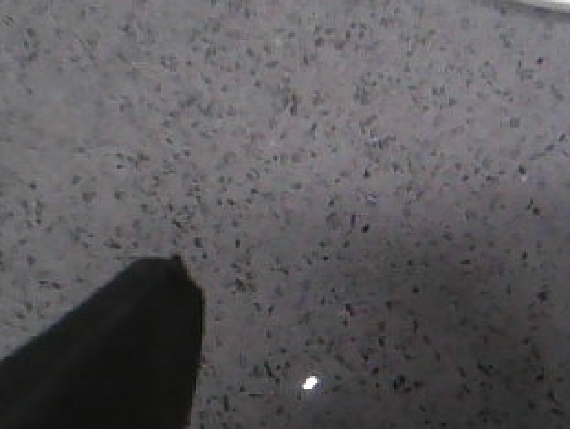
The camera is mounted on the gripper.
[request] Distance of the spot at (x=416, y=59) from the lens?
[reply] The spot at (x=416, y=59) sits about 24.6cm away.
[request] How far off is the spot at (x=385, y=17) from whoever took this picture?
[reply] That's 25.2cm.
[request] Taking depth into account, what's the distance between the spot at (x=416, y=59) and the spot at (x=363, y=279)?
[reply] That's roughly 6.4cm.
